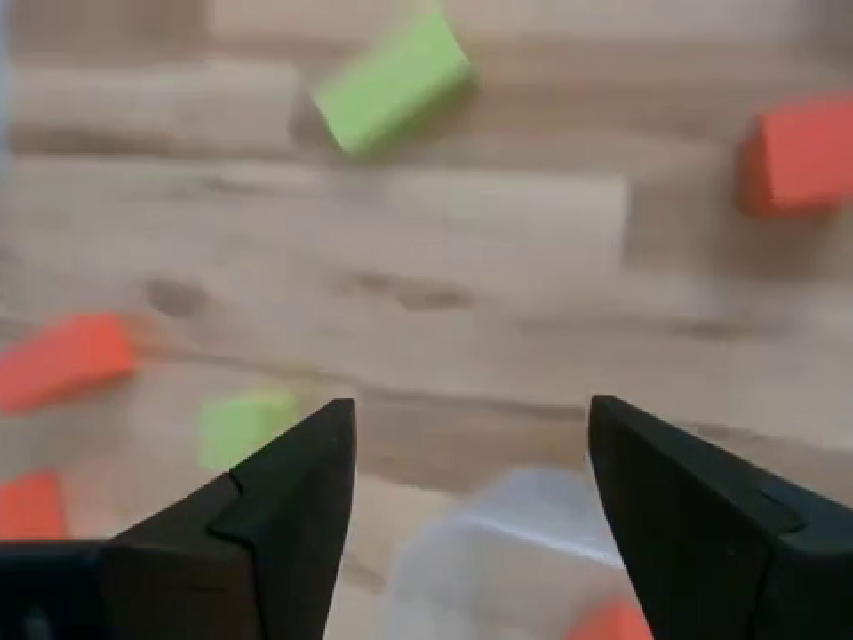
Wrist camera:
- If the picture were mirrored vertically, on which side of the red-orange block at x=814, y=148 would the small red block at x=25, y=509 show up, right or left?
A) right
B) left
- B
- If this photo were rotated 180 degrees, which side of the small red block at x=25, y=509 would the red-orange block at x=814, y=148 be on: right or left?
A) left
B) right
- A
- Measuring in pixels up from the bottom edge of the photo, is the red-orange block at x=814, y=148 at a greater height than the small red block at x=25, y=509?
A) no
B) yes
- B
